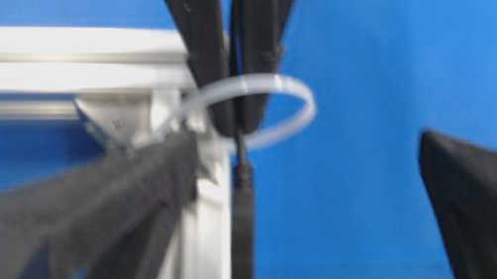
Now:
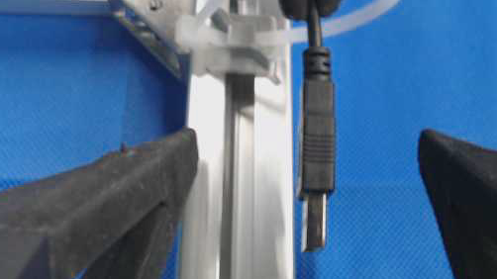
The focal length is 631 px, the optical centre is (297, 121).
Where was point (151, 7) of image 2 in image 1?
[116, 126]
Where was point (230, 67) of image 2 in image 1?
hidden
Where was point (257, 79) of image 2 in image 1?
[200, 181]
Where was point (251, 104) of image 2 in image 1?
[195, 202]
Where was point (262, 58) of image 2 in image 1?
[204, 164]
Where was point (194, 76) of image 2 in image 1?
hidden
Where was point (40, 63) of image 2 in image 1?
[22, 172]
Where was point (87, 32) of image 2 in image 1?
[62, 143]
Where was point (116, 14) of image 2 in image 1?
[86, 128]
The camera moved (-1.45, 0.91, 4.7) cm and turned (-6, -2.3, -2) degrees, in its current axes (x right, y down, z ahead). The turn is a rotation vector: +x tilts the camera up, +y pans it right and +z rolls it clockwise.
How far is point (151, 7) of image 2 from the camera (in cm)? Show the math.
Same point in image 1: (116, 126)
Lens distortion: small
With the camera's turn undone = (116, 126) rotated by (6, 2.3, 2) degrees = (143, 54)
Parallax in y = 54 - 7 = 47 px
Pixels from centre = 54 - 121 = -67 px
Depth = (focal length × move down - pixels from centre × move ahead) / parallax = (631 × 0.91 - (-67) × 4.7) / 47 = (574.21 - (-314.9)) / 47 = 889.11 / 47 = 18.9 cm
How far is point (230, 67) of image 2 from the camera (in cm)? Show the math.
Same point in image 1: hidden, so can't triangulate
Depth by eye ≈ 17.8 cm
